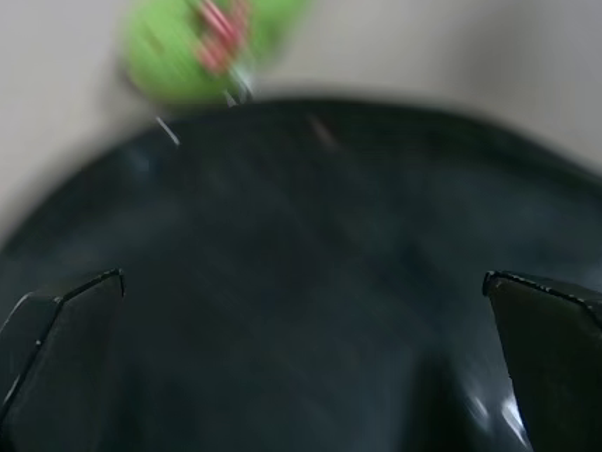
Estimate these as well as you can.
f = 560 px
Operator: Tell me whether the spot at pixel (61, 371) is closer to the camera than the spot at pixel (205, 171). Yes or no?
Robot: Yes.
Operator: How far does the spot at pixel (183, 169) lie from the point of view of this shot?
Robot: 15.8 cm.
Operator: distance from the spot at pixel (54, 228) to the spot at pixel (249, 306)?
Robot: 5.9 cm.
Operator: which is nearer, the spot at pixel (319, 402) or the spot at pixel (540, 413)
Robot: The spot at pixel (540, 413).
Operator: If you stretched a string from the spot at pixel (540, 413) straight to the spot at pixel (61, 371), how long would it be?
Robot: 7.1 cm.
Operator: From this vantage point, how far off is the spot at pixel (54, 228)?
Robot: 14.6 cm.
